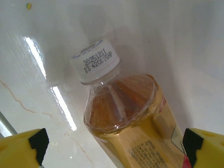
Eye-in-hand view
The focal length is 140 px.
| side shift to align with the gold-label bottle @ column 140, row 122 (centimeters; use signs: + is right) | 1.6 |
